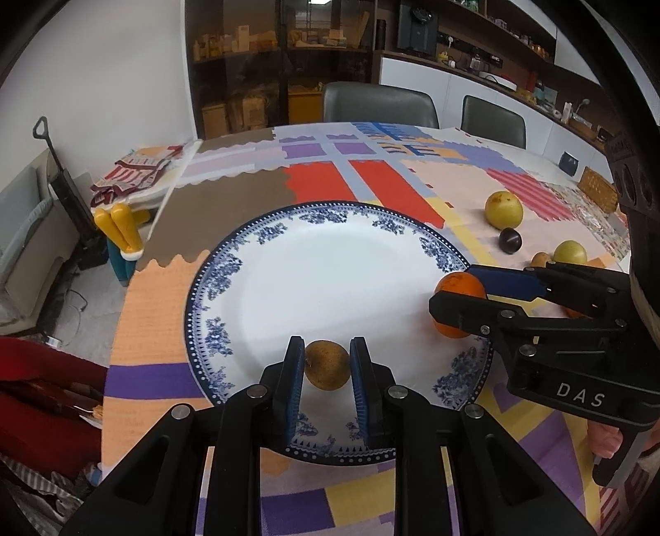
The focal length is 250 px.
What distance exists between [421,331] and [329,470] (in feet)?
0.341

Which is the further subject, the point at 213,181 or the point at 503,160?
the point at 503,160

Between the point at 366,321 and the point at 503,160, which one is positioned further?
the point at 503,160

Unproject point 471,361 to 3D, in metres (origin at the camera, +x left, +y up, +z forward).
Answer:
(-0.090, -0.051, 0.134)

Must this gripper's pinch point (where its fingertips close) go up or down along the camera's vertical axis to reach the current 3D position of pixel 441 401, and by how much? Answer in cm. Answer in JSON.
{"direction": "down", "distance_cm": 3.3}

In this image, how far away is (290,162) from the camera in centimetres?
34.4

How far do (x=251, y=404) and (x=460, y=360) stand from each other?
0.412 feet

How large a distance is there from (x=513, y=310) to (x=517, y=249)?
0.180 m

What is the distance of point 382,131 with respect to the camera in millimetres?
491

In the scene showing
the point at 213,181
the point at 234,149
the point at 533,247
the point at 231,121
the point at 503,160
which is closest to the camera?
the point at 533,247

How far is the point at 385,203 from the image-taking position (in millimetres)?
270

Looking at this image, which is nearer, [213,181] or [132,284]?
[132,284]

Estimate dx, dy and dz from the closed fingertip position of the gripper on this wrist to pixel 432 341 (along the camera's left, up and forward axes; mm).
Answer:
(-69, -5, 22)

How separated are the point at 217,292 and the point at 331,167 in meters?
0.249

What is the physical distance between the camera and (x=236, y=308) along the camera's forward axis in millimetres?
165

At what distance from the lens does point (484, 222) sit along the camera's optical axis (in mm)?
259

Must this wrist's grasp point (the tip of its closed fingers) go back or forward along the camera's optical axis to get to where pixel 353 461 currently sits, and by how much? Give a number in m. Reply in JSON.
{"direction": "back", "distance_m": 0.034}

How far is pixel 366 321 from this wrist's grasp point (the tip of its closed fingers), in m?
0.044

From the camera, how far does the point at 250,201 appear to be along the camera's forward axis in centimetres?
26.6

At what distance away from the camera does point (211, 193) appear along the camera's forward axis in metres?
0.284

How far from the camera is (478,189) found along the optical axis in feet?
1.062

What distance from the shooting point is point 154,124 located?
3.265 feet

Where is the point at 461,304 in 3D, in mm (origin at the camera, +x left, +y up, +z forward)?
(-68, -12, 115)

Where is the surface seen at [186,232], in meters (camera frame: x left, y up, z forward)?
(0.144, 0.049, 0.228)

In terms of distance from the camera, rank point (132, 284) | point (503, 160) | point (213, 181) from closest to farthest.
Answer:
point (132, 284) → point (213, 181) → point (503, 160)

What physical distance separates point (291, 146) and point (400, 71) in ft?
2.965

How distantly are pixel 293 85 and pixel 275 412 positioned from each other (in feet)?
4.454
